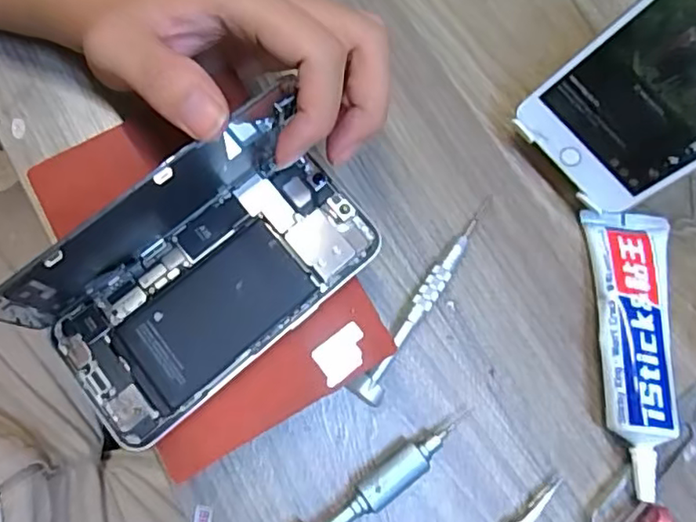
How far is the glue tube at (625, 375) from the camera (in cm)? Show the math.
Opposite edges: (621, 214), (656, 500)
True size parallel to the image plane ≈ 14.4 cm
Size in pixels = √((656 - 621)² + (500 - 214)²) = 288 px
Focal length ≈ 610 px
Depth = focal length · true size / size in pixels = 610 · 14.4 / 288 = 30.5 cm
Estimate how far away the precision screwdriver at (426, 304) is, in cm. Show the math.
Opposite edges: (481, 207), (365, 404)
True size parallel to the image plane ≈ 11.8 cm
Size in pixels = √((481 - 365)² + (404 - 207)²) = 229 px
Depth = focal length · true size / size in pixels = 610 · 11.8 / 229 = 31.4 cm
